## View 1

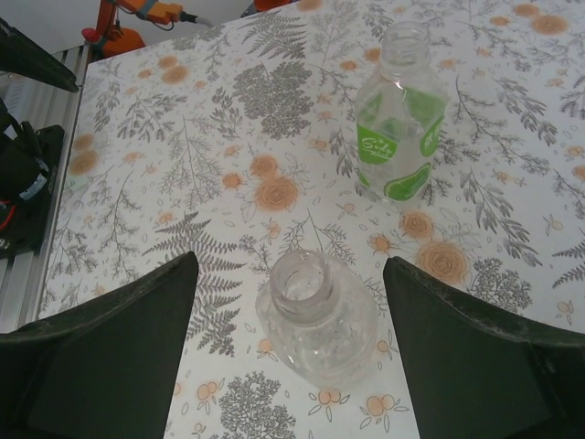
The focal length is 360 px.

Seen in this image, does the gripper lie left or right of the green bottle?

left

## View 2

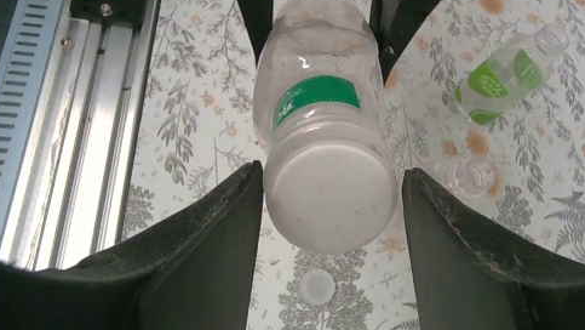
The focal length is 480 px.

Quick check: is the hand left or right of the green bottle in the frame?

left

